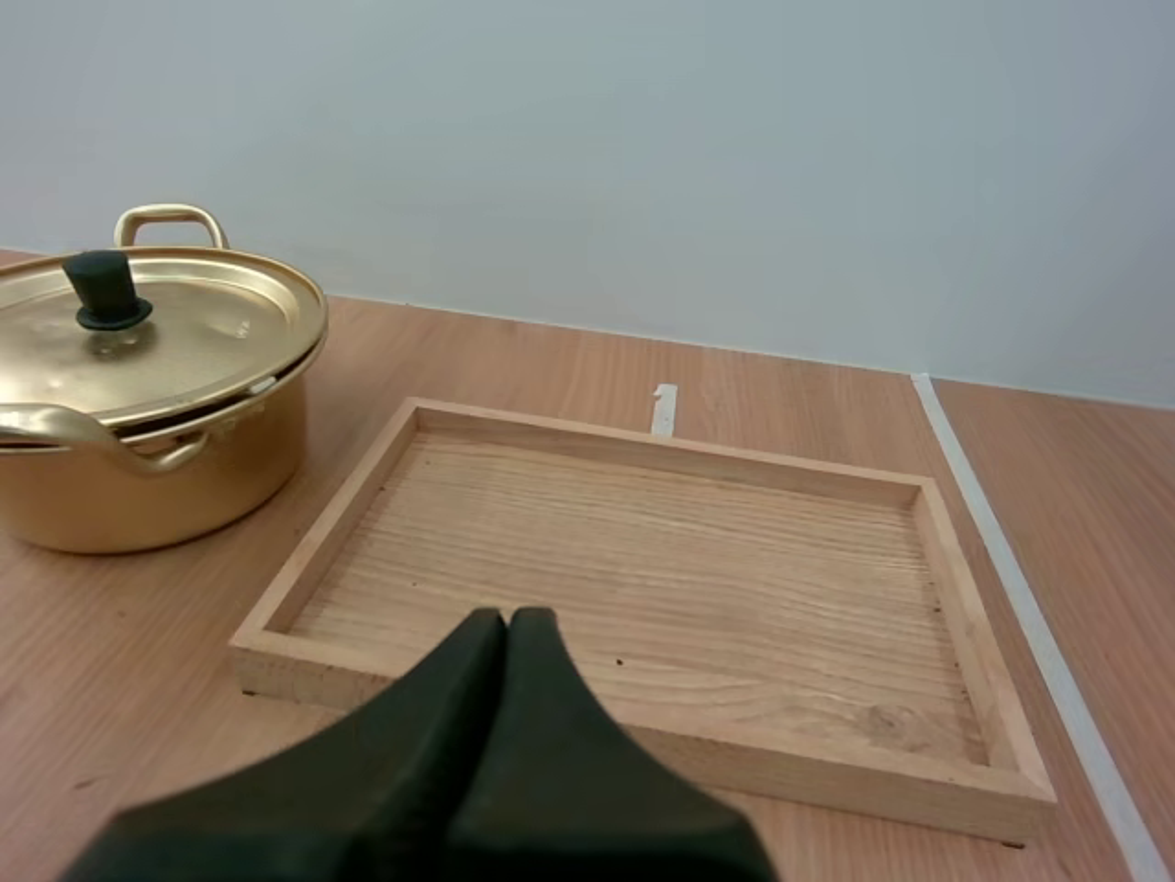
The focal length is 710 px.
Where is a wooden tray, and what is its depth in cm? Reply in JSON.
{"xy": [773, 614], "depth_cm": 28.0}
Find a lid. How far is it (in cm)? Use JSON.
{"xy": [133, 335], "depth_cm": 28.8}
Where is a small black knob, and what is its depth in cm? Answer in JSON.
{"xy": [100, 274], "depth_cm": 27.9}
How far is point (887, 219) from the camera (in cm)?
41.7
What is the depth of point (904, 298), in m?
0.443
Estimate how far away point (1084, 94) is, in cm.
36.6
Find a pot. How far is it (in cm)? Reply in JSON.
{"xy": [153, 412], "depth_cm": 24.3}
